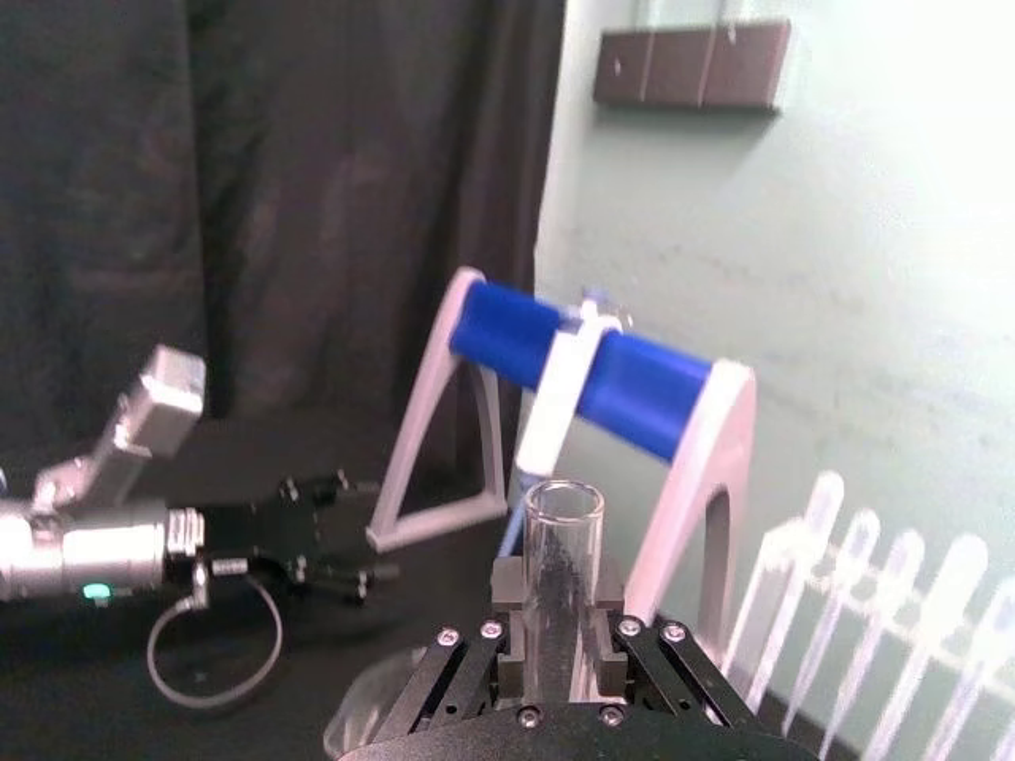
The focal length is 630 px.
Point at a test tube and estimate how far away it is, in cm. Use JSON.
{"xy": [562, 508], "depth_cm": 14.4}
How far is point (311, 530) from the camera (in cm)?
44.2
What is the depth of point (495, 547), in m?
0.646
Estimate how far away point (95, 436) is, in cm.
73.3
